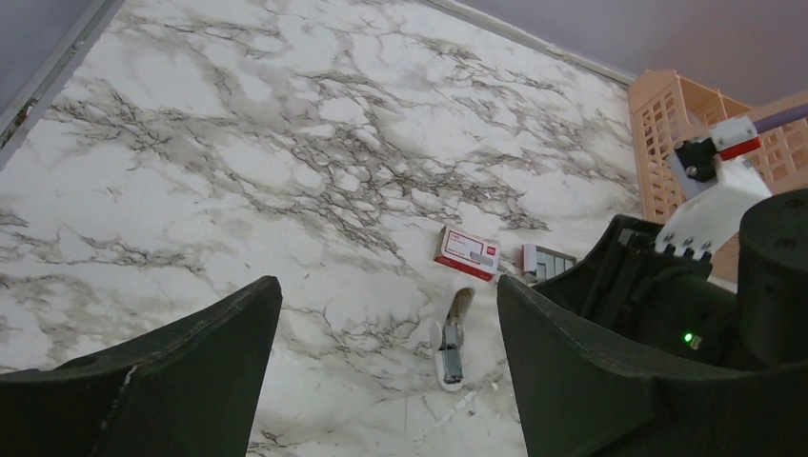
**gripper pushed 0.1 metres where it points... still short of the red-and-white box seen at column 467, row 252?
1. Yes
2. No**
1.

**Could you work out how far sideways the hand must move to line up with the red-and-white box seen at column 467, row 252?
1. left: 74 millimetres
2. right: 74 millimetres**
2.

